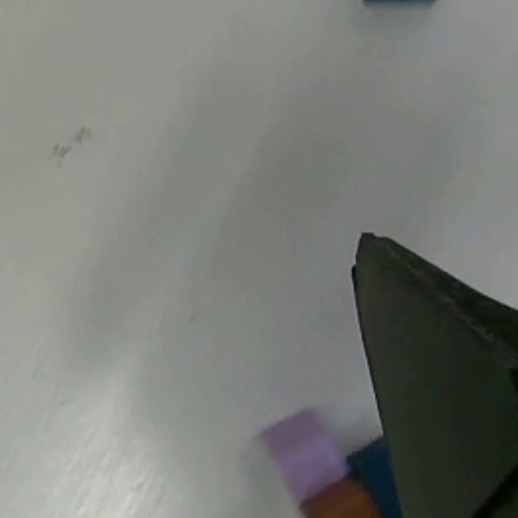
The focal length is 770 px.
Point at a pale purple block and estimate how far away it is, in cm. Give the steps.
Location: (305, 452)
Edges: (288, 419), (325, 488)
Apparent size = √((325 - 288)² + (488 - 419)²) = 78 px
Actual size ≈ 3.6 cm
Depth = focal length × actual size / apparent size = 770 × 3.6 / 78 = 35.5 cm
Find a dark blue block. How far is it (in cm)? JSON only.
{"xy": [372, 462], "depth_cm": 35.4}
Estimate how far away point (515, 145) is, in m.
0.41
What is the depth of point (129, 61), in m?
0.43
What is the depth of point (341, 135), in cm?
41.9
